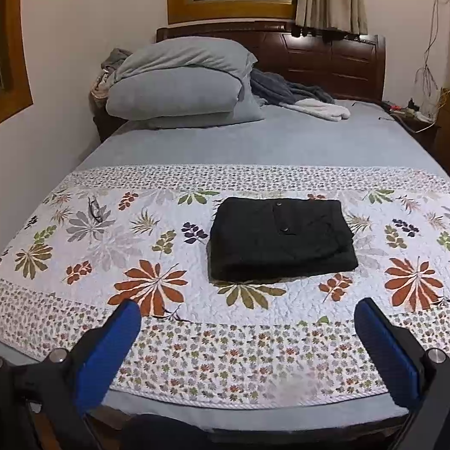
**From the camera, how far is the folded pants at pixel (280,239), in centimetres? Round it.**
56 cm

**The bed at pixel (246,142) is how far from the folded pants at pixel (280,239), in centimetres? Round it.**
69 cm

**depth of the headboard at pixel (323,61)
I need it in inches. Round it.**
65 in

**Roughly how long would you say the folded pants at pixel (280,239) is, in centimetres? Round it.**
33 cm

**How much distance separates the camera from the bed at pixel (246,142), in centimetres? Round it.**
111 cm

